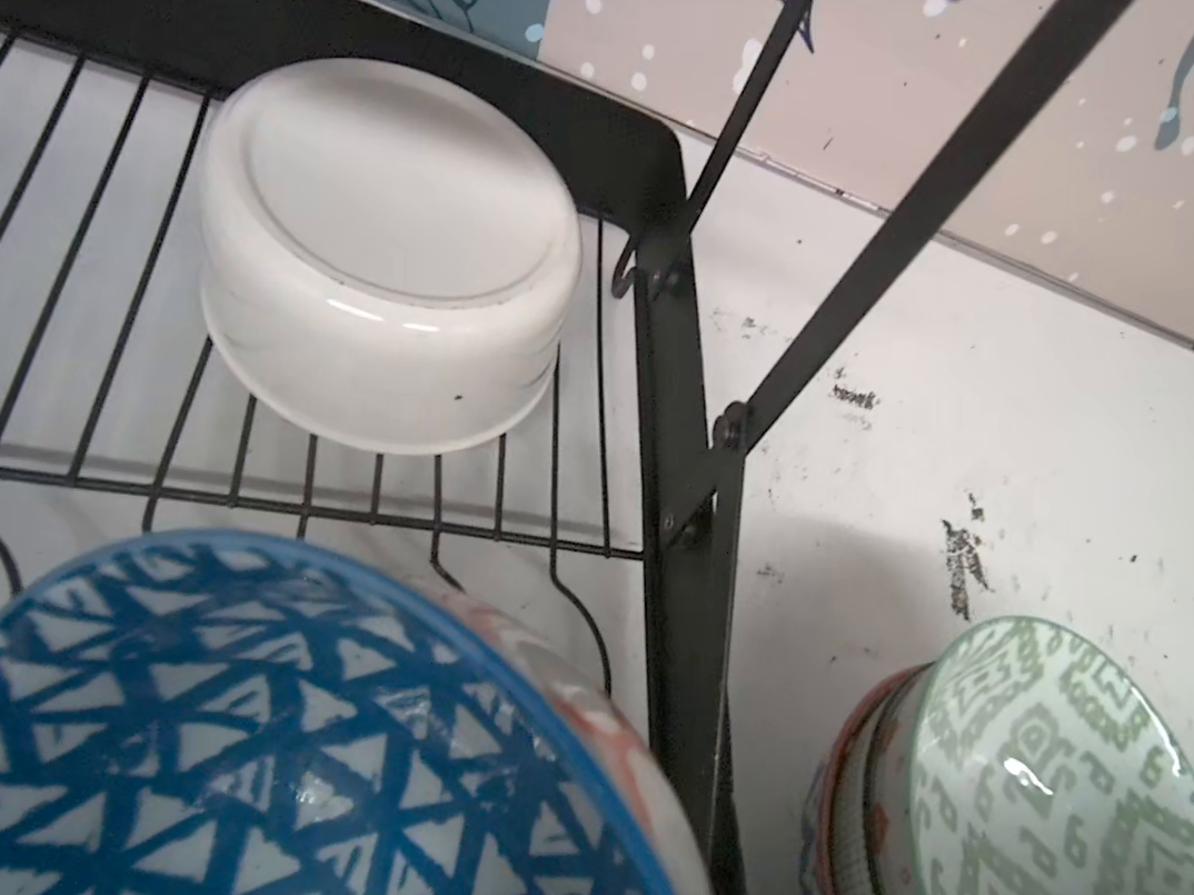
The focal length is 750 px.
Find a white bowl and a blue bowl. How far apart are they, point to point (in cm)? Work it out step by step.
White bowl: pixel (391, 226), depth ≈ 20.2 cm
Blue bowl: pixel (272, 883), depth ≈ 12.7 cm
Difference in the image plane ≈ 13.2 cm
Depth difference = 20.2 - 12.7 = 7.5 cm
Straight-line distance = sqrt(difference in the image plane^2 + depth difference^2) = sqrt(13.2^2 + 7.5^2) = 15.2 cm
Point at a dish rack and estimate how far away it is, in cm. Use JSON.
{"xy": [6, 378], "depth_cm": 21.0}
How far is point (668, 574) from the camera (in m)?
0.234
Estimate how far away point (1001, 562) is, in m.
0.365
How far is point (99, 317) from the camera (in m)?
0.228
